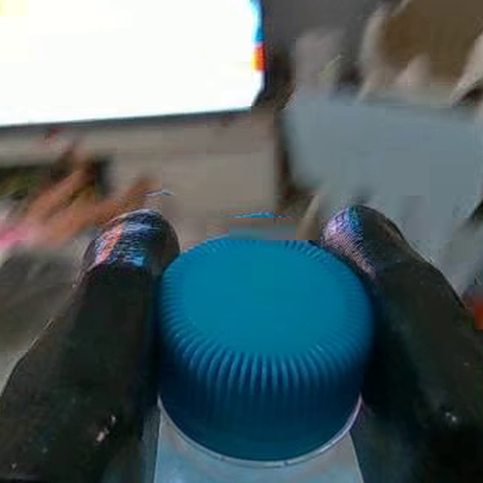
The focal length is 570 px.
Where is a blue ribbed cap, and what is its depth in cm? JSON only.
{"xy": [264, 318], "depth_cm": 7.2}
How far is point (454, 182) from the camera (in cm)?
92.9
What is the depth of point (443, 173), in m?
0.933
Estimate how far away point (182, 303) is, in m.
0.074
